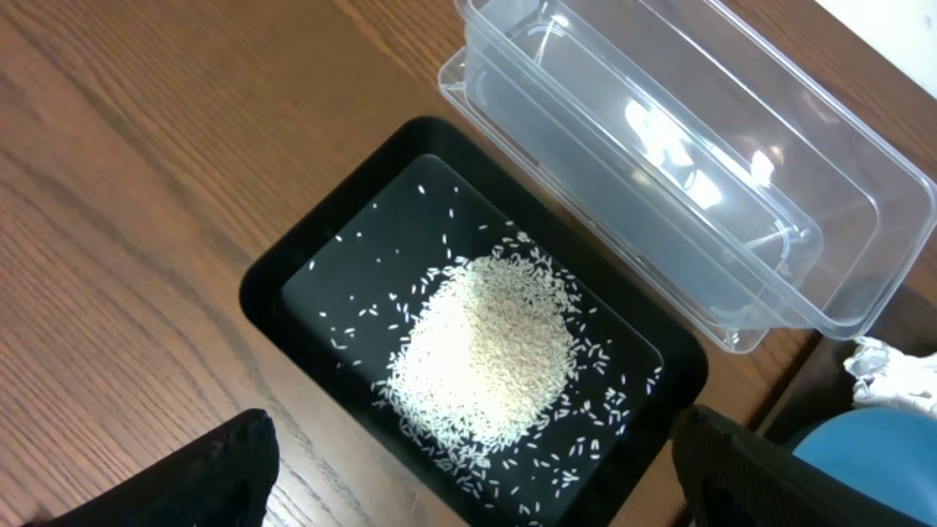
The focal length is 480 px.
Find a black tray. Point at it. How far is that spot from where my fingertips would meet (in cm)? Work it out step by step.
Where the fingertips would meet: pixel (468, 432), depth ≈ 9.5 cm
Black tray: pixel (391, 204), depth ≈ 35.7 cm
Ahead = object depth - fingertip depth = 35.7 - 9.5 = 26.2 cm
Right of the fingertips ≈ -6.0 cm
Down from the fingertips ≈ -7.9 cm
Straight-line distance = √(ahead² + right² + down²) = √(26.2² + (-6.0)² + (-7.9)²) = 28.0 cm
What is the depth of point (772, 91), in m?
0.326
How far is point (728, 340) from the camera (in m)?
0.364
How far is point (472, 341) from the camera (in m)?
0.340
